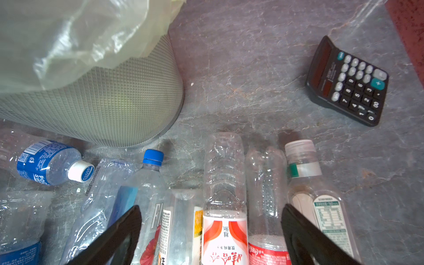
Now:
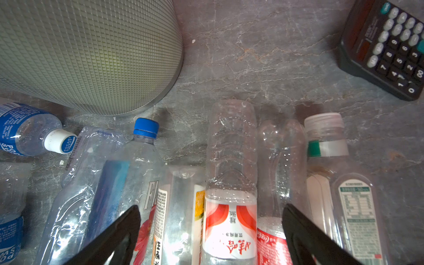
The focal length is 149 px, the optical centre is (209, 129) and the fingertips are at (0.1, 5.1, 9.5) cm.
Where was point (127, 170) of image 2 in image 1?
[136, 194]
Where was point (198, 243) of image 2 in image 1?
[198, 259]
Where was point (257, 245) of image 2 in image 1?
[249, 259]
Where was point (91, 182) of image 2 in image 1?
[106, 206]
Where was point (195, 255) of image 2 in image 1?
out of view
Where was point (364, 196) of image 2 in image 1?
[334, 209]
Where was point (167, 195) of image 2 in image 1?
[171, 215]
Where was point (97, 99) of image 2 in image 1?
[115, 136]
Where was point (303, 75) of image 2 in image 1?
[283, 108]
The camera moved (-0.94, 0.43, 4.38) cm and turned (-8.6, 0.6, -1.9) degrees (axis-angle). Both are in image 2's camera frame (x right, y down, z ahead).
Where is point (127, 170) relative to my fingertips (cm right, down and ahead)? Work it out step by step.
In image 1: (136, 194)
Lens distortion: small
With the camera's turn undone = (136, 194) rotated by (8.6, -0.6, 1.9) degrees = (136, 167)
Shift in x = 136 - 127 = 9 px, too small to triangulate
Depth by eye ≈ 18.0 cm
Right of the camera ≈ -9.9 cm
Down from the camera ≈ 4.5 cm
From the fingertips = (right, down, depth) - fingertips = (-9.9, 4.5, 18.0) - (0.1, 5.1, 9.5) = (-10.0, -0.6, 8.5) cm
Between the fingers? no
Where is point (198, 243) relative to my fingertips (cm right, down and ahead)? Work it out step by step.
In image 1: (198, 259)
Lens distortion: small, but non-square pixels can throw off triangulation
Depth by eye ≈ 15.5 cm
Right of the camera ≈ -1.1 cm
Down from the camera ≈ 11.1 cm
From the fingertips = (right, down, depth) - fingertips = (-1.1, 11.1, 15.5) - (0.1, 5.1, 9.5) = (-1.2, 6.0, 6.0) cm
Between the fingers? no
